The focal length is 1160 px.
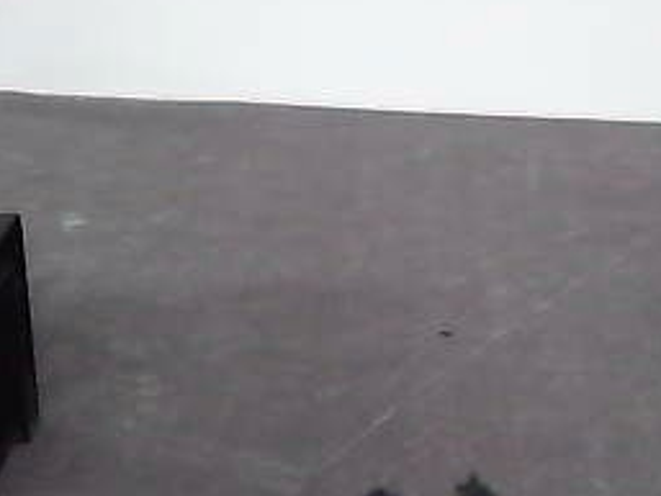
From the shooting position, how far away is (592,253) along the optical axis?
56.3cm

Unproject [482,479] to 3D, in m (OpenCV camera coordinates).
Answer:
(0.051, 0.079, 0.392)

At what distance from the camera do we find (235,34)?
74.2 centimetres

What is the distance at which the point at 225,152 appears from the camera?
2.186 ft

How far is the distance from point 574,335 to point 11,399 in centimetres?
22.8

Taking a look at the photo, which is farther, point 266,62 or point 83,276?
point 266,62

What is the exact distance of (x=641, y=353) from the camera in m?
0.474

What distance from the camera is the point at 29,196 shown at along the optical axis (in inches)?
23.65

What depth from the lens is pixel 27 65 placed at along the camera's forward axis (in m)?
0.750

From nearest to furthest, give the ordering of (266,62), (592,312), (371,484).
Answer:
1. (371,484)
2. (592,312)
3. (266,62)

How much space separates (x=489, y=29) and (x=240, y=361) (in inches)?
14.21

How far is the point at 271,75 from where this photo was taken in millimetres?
752

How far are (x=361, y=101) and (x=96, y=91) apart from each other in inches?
6.63

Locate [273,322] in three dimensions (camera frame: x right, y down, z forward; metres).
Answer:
(-0.024, 0.031, 0.489)

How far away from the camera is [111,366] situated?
0.452 m

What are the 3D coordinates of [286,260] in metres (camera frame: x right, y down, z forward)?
(-0.020, 0.006, 0.543)

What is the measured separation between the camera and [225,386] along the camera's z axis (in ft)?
1.445

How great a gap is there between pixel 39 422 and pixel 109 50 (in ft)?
1.243

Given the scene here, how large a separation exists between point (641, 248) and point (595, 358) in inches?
4.79

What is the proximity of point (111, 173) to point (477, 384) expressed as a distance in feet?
0.891

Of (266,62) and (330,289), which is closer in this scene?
(330,289)

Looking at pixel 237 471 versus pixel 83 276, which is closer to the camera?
pixel 237 471

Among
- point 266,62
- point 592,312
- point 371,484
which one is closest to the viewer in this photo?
point 371,484
